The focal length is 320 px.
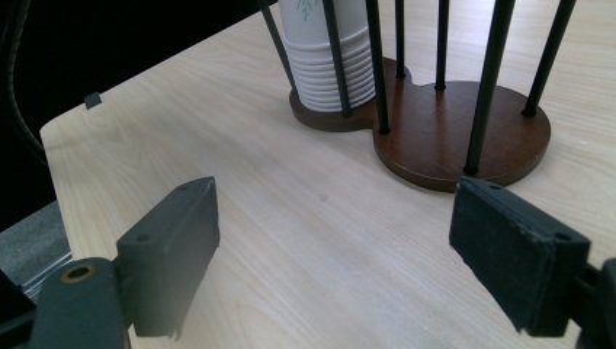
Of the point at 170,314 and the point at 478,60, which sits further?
the point at 478,60

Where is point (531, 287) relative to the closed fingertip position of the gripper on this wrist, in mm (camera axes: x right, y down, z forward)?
(39, 18, -46)

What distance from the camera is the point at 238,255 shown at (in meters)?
0.190

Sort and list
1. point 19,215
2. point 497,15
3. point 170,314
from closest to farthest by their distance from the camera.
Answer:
1. point 170,314
2. point 497,15
3. point 19,215

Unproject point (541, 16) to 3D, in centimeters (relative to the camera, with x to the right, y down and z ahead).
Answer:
(22.9, -15.4, 30.7)

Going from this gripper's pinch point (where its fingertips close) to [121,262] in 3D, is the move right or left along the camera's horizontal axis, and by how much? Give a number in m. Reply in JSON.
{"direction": "left", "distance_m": 0.048}

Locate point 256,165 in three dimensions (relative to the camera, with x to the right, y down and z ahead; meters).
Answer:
(-0.040, -0.007, 0.248)

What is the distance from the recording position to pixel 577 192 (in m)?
0.167

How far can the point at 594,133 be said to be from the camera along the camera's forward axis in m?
0.192

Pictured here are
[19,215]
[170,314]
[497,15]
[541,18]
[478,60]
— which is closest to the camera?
[170,314]

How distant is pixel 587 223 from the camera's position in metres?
0.154

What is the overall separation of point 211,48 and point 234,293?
1.324 feet

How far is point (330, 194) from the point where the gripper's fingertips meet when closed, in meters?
0.095

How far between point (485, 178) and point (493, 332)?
0.080 m

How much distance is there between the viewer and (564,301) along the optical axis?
0.065m

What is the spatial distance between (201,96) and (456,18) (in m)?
0.300

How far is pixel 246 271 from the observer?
180 millimetres

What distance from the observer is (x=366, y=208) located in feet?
0.630

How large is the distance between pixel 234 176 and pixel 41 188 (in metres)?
1.372

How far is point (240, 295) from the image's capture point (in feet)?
0.558

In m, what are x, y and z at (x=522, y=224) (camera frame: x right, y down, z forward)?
(0.047, 0.011, 0.069)

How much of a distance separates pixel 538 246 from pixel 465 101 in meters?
0.186

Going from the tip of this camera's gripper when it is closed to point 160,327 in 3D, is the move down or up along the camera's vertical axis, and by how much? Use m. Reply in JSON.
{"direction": "down", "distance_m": 0.028}

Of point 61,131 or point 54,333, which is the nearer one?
point 54,333

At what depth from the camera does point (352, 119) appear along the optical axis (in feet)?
0.791
